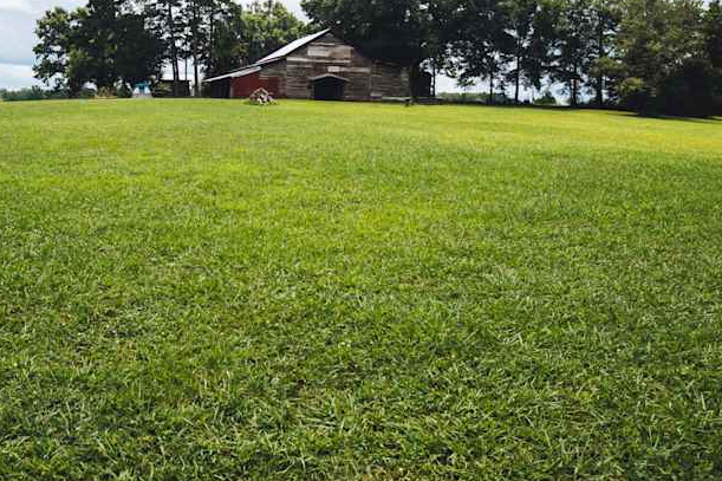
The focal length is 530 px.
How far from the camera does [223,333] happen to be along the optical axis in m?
3.40

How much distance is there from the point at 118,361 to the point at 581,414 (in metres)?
2.43

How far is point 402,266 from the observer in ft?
15.8

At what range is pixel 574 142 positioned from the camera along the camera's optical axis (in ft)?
50.0

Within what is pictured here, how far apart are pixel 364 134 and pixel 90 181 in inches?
350

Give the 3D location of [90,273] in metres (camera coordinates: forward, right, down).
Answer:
(3.89, -2.13, 0.29)

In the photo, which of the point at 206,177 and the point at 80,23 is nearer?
the point at 206,177

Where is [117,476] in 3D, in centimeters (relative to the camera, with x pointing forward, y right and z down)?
(227, -105, 100)

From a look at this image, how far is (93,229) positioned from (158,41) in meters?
51.8

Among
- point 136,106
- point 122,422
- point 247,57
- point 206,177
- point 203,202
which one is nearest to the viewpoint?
point 122,422

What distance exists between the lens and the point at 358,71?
41.3 metres

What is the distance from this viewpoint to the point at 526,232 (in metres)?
6.20

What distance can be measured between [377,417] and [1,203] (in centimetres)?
490

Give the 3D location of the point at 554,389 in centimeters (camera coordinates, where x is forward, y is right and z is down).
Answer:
(344, 94, 74)

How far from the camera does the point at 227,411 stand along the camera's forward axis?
9.14 feet

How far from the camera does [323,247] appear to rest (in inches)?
199

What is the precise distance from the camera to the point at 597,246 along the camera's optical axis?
6.03 m

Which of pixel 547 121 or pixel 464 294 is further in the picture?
pixel 547 121

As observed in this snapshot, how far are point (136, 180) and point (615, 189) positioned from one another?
6.75 m

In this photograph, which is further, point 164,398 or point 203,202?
point 203,202

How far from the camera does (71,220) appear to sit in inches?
197

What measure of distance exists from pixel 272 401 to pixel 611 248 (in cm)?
420

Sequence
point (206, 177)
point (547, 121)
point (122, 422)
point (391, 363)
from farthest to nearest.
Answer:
point (547, 121), point (206, 177), point (391, 363), point (122, 422)
